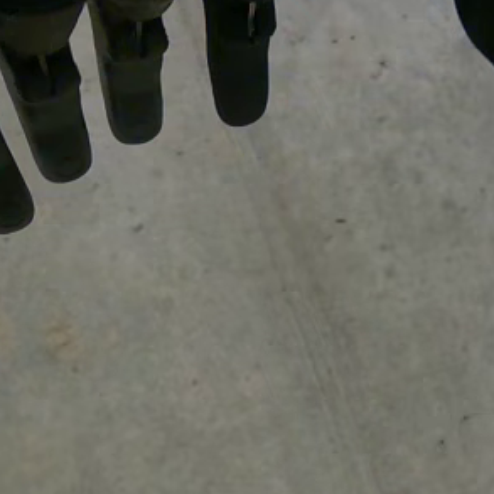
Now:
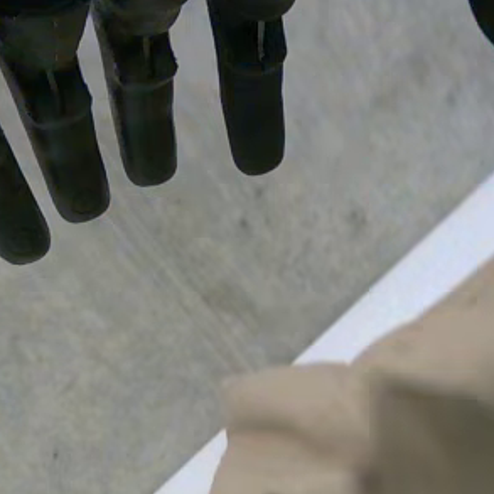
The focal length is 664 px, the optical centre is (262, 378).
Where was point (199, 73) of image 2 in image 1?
[446, 300]
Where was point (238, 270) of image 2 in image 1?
[423, 484]
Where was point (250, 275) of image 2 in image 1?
[432, 491]
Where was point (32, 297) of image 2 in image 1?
[237, 453]
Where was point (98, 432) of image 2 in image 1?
out of view
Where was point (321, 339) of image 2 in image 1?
out of view
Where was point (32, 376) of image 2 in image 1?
out of view
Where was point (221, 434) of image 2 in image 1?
out of view
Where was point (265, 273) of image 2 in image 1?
out of view
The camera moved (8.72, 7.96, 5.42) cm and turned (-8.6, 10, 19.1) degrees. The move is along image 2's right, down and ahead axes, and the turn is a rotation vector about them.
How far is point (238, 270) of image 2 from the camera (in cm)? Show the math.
In image 1: (423, 484)
Lens distortion: small
Corrected for the turn = (423, 484) rotated by (8.6, -10, -19.1) degrees = (314, 346)
Shift in x = 314 - 238 = 76 px
Pixels from centre = 314 - 262 = 52 px
Depth = (focal length * move right - pixels from centre * move ahead) / shift = (664 * 8.72 - 52 * 5.42) / 76 = (5790.08 - 281.84) / 76 = 5508.24 / 76 = 72.5 cm
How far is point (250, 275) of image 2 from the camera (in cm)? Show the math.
In image 1: (432, 491)
Lens distortion: small
Corrected for the turn = (432, 491) rotated by (8.6, -10, -19.1) degrees = (324, 349)
Shift in x = 324 - 250 = 74 px
Pixels from centre = 324 - 262 = 62 px
Depth = (focal length * move right - pixels from centre * move ahead) / shift = (664 * 8.72 - 62 * 5.42) / 74 = (5790.08 - 336.04) / 74 = 5454.04 / 74 = 73.7 cm
